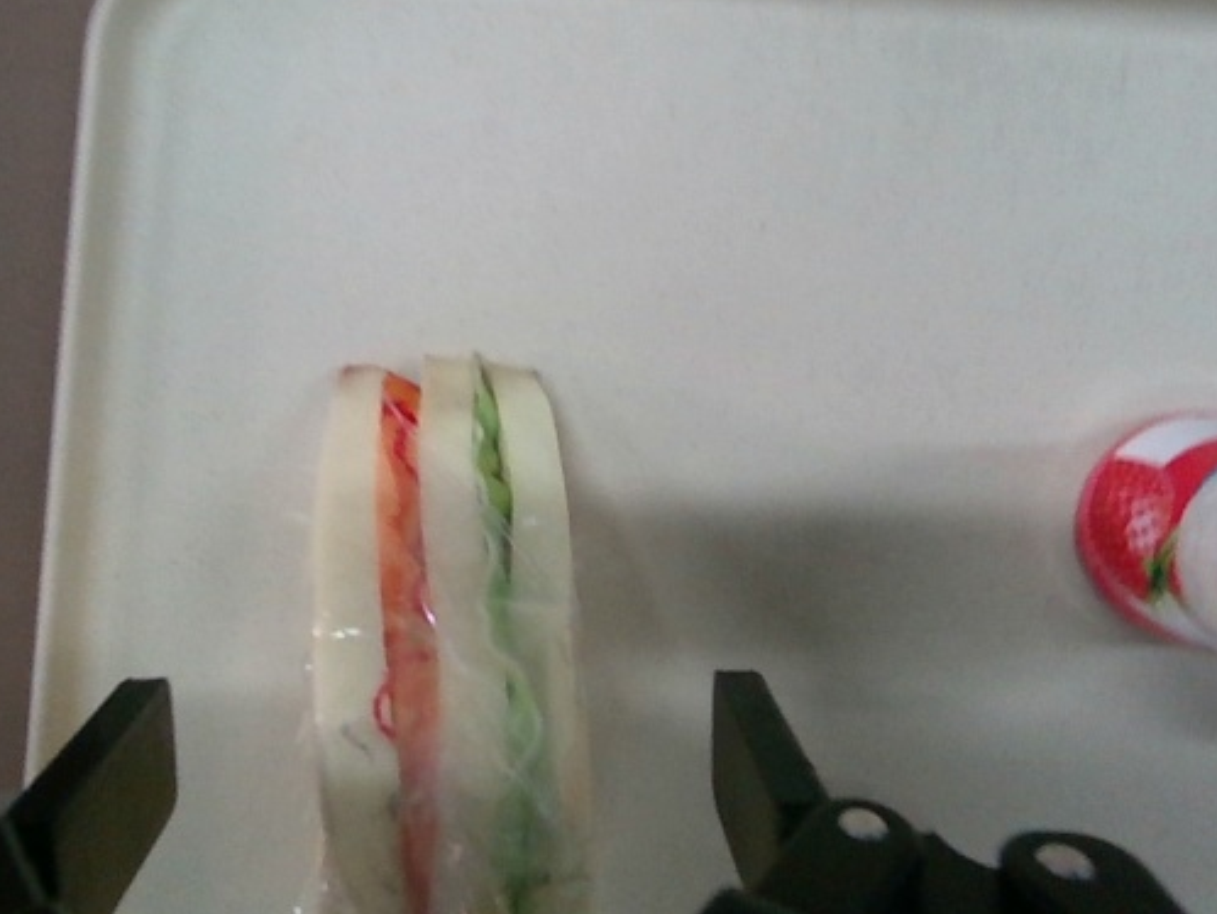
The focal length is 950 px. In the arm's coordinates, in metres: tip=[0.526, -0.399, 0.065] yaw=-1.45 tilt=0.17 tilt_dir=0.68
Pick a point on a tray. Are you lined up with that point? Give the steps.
Tray: pixel (844, 233)
Spot straight below the gripper: (435, 647)
Gap right in the image ≈ 0.084 m
Gap up in the image ≈ 0.075 m
Image right, in the arm's axes = (cos(yaw), sin(yaw)) = (cos(-1.45), sin(-1.45)) = (0.121, -0.993)
Image up, in the arm's axes = (-sin(yaw), cos(yaw)) = (0.993, 0.121)
Move = gap right × image right + gap up × image up = 0.084 × (0.121, -0.993) + 0.075 × (0.993, 0.121) = (0.085, -0.074) m
Goal = tip + move = (0.526, -0.399) + (0.085, -0.074) = (0.611, -0.473) m
Length of the move = √(0.085² + (-0.074)²) = 0.113 m
Lined up (within 0.02 m)? 0.113 ≥ 0.02, so no
